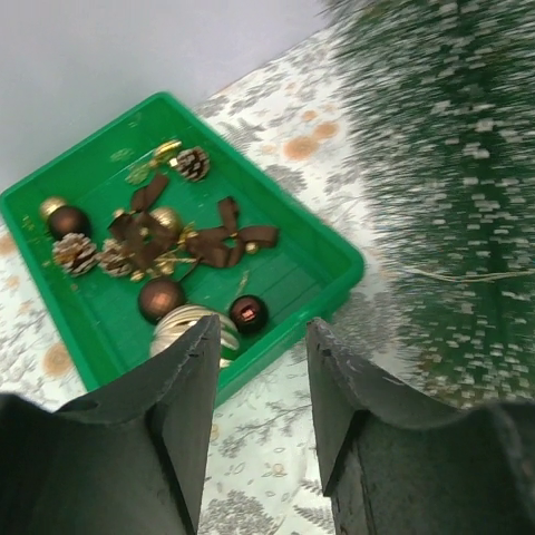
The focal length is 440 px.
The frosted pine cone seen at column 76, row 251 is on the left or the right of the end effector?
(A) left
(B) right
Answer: (A) left
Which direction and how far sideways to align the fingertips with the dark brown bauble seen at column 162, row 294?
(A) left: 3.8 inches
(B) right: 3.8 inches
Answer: (A) left: 3.8 inches
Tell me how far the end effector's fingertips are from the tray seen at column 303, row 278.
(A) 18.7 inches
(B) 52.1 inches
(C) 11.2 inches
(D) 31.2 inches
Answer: (C) 11.2 inches
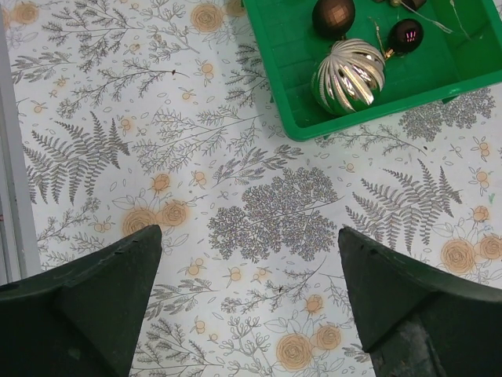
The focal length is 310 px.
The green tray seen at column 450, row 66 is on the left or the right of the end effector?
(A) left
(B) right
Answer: (B) right
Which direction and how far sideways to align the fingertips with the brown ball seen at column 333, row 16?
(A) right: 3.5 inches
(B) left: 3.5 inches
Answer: (A) right: 3.5 inches
